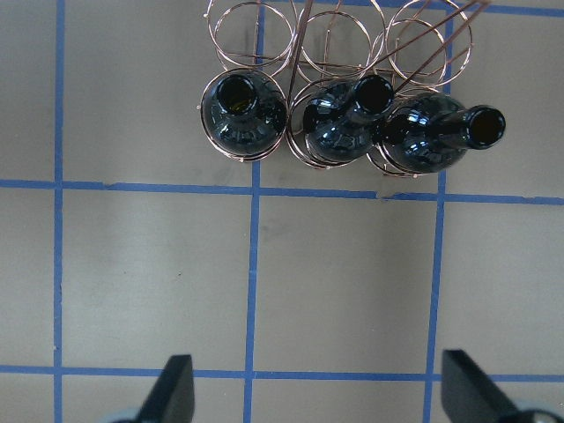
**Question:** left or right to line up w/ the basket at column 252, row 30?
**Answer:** Pretty sure it's left.

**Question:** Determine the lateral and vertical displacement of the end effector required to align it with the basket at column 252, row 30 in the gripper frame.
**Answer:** Move 0.052 metres to the left and 0.248 metres up.

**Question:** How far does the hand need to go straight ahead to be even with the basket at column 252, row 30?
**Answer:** About 0.364 metres, forward only.

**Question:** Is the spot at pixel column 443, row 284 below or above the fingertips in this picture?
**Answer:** The spot at pixel column 443, row 284 appears above the fingertips in the picture.

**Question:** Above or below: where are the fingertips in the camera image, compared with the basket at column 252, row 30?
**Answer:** In the camera image, the fingertips are below the basket at column 252, row 30.

